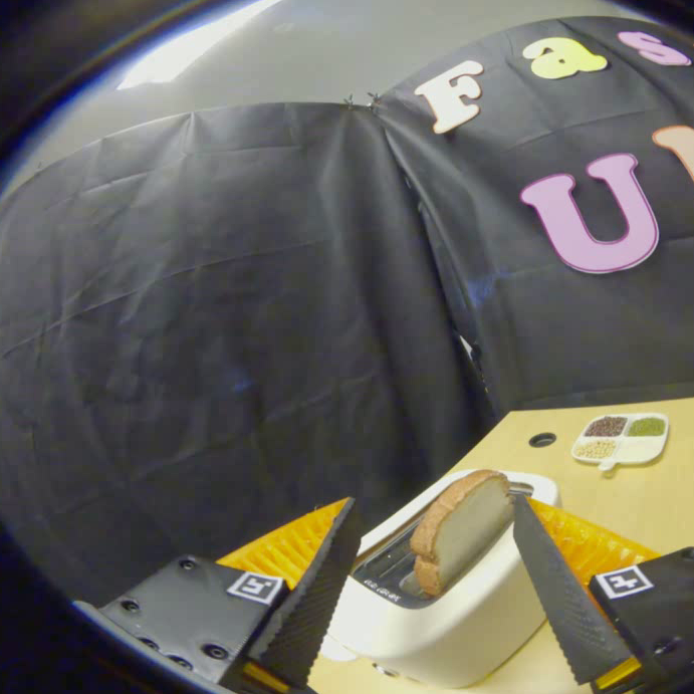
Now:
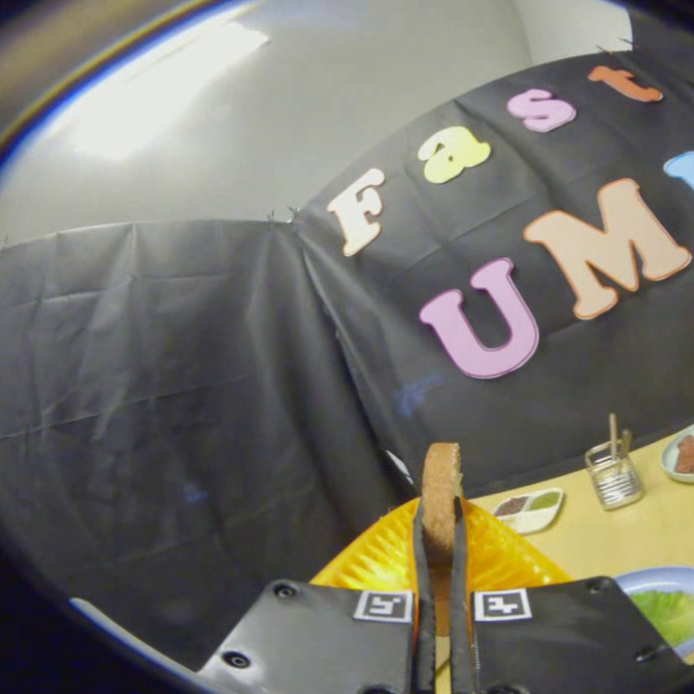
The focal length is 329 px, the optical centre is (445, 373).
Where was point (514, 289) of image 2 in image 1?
[637, 186]
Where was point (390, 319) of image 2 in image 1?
[484, 196]
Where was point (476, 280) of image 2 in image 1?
[593, 169]
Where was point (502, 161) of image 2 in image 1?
[621, 73]
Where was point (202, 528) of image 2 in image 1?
[236, 422]
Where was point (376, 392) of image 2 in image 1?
[461, 274]
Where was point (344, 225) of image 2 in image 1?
[435, 106]
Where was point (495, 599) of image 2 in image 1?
on the gripper
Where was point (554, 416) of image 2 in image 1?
[660, 332]
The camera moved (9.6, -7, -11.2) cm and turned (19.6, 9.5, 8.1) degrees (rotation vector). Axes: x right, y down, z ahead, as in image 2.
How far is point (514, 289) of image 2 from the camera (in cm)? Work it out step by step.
Match in image 1: (637, 186)
Lens distortion: too large to triangulate
Depth by eye: about 87.7 cm
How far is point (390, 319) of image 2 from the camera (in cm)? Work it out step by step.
Match in image 1: (484, 196)
Lens distortion: too large to triangulate
Depth by eye: about 110.0 cm
